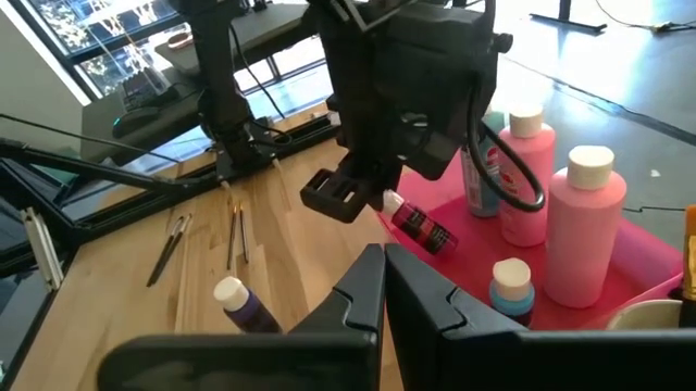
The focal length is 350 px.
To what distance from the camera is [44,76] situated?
2.799 m

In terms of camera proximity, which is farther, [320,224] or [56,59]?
[56,59]

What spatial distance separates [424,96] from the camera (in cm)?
22.1

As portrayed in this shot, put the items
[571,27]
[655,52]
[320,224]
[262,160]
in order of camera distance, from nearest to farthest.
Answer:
1. [320,224]
2. [262,160]
3. [655,52]
4. [571,27]

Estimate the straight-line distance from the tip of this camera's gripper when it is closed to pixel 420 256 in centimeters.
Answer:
33.1

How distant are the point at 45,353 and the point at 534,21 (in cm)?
366.3

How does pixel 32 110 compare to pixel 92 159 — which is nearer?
pixel 92 159

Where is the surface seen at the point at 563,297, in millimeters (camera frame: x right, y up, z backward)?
(194, -95, -325)

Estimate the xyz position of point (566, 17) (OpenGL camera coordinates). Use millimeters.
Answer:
(1699, 1427, -2808)

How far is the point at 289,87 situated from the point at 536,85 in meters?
2.169

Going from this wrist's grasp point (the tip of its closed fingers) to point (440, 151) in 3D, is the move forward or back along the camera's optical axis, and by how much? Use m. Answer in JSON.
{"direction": "forward", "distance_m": 0.176}

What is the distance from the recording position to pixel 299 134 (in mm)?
736

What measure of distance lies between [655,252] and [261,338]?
38.7 cm

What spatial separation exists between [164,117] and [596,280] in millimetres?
957

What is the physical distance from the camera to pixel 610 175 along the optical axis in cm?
24.7

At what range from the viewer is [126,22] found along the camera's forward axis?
297.6 centimetres

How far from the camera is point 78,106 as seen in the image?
299.3 centimetres

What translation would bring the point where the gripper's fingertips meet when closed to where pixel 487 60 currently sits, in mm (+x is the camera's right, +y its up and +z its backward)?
(72, 103, -110)

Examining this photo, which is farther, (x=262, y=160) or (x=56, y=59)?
(x=56, y=59)

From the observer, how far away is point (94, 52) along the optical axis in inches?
117.48

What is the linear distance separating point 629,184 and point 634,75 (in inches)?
39.31

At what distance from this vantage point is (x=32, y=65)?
2.734 metres

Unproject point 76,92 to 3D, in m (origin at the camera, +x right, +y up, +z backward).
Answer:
(-2.379, 0.872, -2.976)

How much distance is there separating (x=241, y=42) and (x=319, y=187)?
0.814 metres

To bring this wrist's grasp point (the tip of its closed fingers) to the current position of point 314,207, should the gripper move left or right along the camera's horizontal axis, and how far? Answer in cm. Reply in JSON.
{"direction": "left", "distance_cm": 4.5}

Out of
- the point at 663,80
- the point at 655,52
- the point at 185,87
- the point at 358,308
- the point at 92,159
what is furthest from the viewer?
the point at 655,52

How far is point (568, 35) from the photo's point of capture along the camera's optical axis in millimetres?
2669
